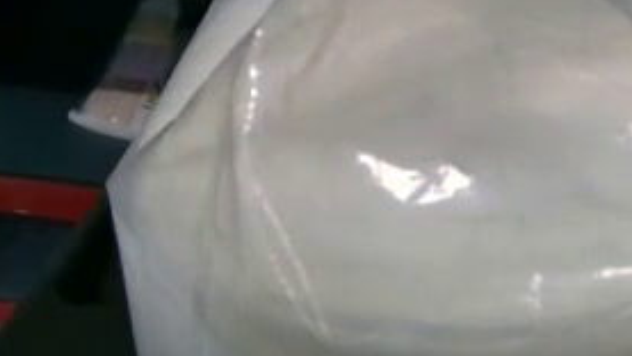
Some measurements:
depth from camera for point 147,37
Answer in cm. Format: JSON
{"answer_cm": 75.9}

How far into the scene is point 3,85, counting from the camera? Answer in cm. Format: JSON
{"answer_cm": 77.8}

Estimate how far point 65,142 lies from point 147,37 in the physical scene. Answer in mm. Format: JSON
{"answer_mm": 131}

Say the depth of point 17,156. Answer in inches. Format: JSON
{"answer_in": 29.6}

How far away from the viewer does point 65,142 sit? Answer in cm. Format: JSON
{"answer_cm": 75.4}

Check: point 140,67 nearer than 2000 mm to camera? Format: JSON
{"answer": true}

